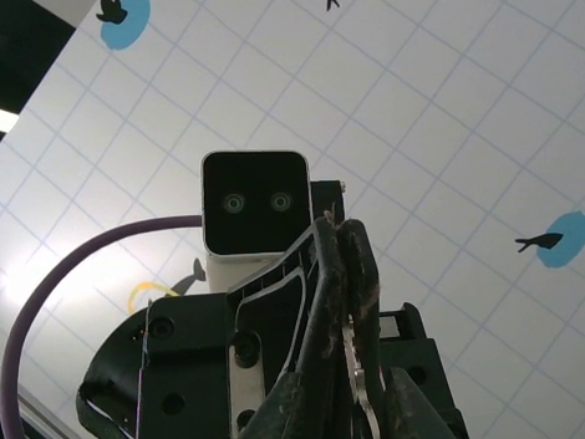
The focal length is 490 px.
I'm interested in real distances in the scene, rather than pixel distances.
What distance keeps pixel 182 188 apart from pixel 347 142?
0.817 feet

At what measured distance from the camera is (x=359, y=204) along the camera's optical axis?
0.674m

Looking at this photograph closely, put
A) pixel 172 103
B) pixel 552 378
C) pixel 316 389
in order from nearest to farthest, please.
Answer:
1. pixel 316 389
2. pixel 552 378
3. pixel 172 103

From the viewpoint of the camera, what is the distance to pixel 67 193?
76.0cm

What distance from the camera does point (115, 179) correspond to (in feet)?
2.445

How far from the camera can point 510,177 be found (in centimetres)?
63.3

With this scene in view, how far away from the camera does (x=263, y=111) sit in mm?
703

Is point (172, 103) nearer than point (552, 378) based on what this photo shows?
No

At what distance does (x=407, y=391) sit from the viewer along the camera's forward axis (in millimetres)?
79

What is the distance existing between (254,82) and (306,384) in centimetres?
66.0

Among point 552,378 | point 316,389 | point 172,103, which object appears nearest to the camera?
point 316,389

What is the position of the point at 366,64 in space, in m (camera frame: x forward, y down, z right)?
(0.676, -0.218, 0.104)

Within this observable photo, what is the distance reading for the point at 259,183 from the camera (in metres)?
0.195

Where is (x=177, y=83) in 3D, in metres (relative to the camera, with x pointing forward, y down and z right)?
(0.730, -0.199, -0.168)

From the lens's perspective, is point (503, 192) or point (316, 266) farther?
point (503, 192)

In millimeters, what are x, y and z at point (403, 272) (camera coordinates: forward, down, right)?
(657, 73, 152)

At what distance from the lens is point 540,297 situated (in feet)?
2.040

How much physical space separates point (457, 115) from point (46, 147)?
611 millimetres

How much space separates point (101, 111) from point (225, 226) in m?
0.643

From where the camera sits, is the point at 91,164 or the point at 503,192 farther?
the point at 91,164

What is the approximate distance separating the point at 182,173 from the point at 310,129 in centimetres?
19.8

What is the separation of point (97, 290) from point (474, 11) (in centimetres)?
67.3

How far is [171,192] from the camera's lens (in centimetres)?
72.7
